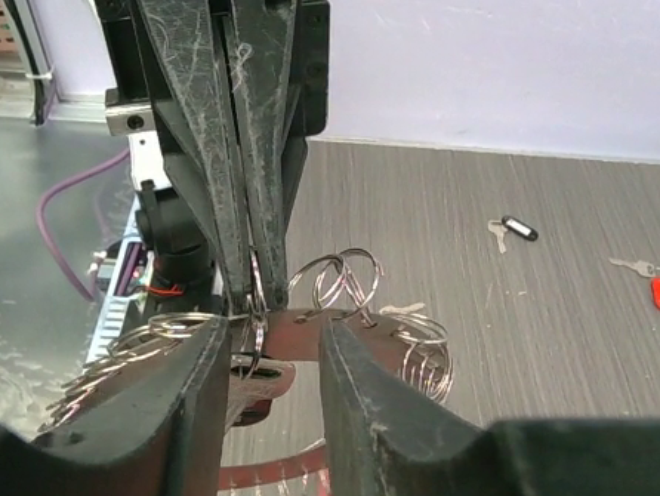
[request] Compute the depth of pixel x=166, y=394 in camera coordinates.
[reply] About 91 millimetres.
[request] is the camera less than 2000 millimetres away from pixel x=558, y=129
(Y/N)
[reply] Y
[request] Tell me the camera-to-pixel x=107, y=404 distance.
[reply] Pixel x=107, y=404 sits about 87 millimetres away.
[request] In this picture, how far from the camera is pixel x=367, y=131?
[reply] Depth: 897 millimetres.
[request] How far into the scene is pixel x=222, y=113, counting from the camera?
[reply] Around 151 millimetres.
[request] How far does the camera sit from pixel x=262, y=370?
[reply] 160 millimetres or so.
